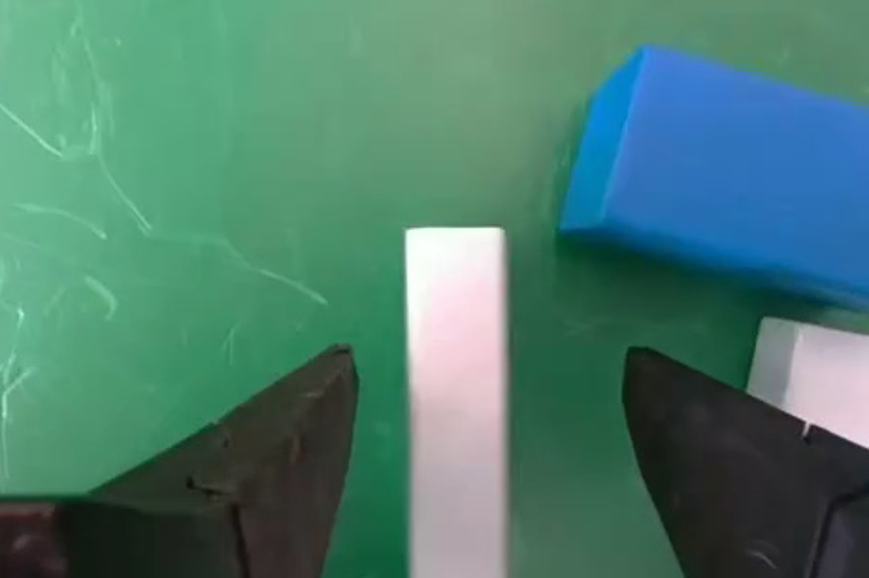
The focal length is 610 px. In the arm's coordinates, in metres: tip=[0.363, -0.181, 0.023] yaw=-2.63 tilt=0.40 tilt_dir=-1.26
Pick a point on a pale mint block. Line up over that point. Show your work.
Pale mint block: at (455, 415)
Going straight down, the gripper lands at: (493, 371)
Gap right in the image ≈ -0.008 m
Gap up in the image ≈ -0.005 m
Image right, in the arm's axes = (cos(yaw), sin(yaw)) = (cos(-2.63), sin(-2.63)) = (-0.872, -0.490)
Image up, in the arm's axes = (-sin(yaw), cos(yaw)) = (0.490, -0.872)
Move = gap right * image right + gap up * image up = -0.008 * (-0.872, -0.490) + (-0.005) * (0.490, -0.872) = (0.005, 0.008) m
Goal = tip + move = (0.363, -0.181) + (0.005, 0.008) = (0.368, -0.173) m
Length of the move = sqrt(0.005^2 + 0.008^2) = 0.009 m
Already lined up (within 0.02 m)? 0.009 < 0.02, so yes
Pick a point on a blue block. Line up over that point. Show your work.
Blue block: at (781, 176)
Going straight down, the gripper lands at: (493, 371)
Gap right in the image ≈ 0.038 m
Gap up in the image ≈ 0.031 m
Image right, in the arm's axes = (cos(yaw), sin(yaw)) = (cos(-2.63), sin(-2.63)) = (-0.872, -0.490)
Image up, in the arm's axes = (-sin(yaw), cos(yaw)) = (0.490, -0.872)
Move = gap right * image right + gap up * image up = 0.038 * (-0.872, -0.490) + 0.031 * (0.490, -0.872) = (-0.018, -0.046) m
Goal = tip + move = (0.363, -0.181) + (-0.018, -0.046) = (0.345, -0.227) m
Length of the move = sqrt((-0.018)^2 + (-0.046)^2) = 0.049 m
Already lined up (within 0.02 m)? 0.049 >= 0.02, so no
